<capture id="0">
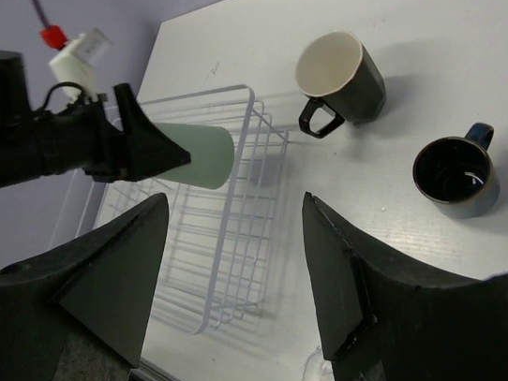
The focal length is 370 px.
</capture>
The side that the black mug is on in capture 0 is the right.
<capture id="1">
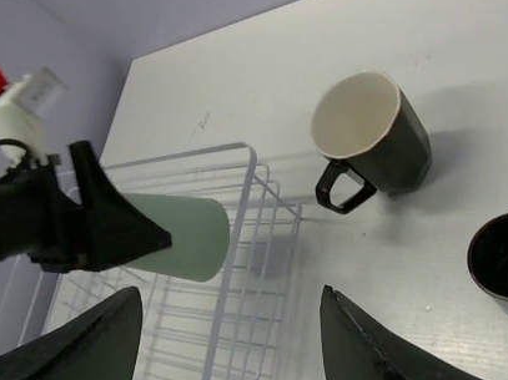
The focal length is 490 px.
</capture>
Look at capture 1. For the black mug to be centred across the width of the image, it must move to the left.
